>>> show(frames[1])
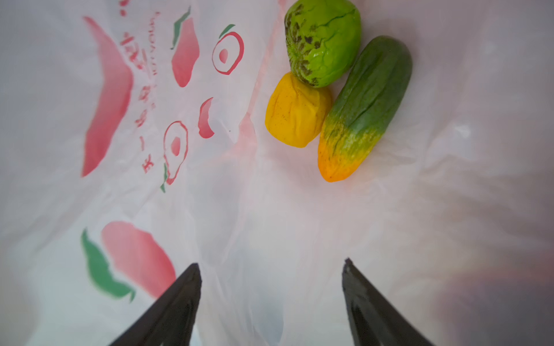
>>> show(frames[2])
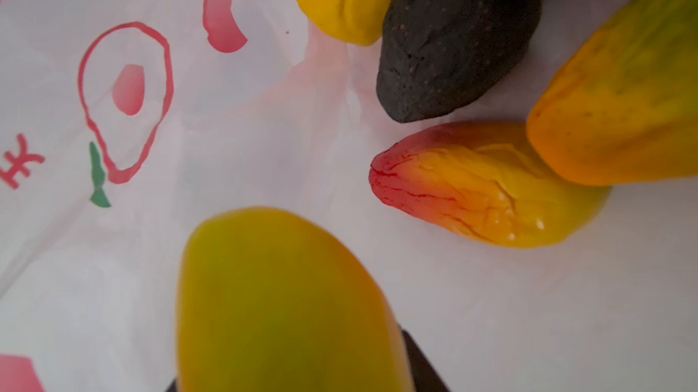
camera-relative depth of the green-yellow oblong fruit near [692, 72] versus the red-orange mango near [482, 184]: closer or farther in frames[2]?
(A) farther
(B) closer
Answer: (B)
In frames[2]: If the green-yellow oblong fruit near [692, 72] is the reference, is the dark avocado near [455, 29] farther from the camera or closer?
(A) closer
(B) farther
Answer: (B)
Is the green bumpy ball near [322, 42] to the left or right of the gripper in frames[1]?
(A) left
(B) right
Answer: (B)
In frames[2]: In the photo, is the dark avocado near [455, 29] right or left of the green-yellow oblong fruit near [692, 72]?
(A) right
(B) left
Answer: (B)
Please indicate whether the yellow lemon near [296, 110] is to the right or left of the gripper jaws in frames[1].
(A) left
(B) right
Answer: (B)
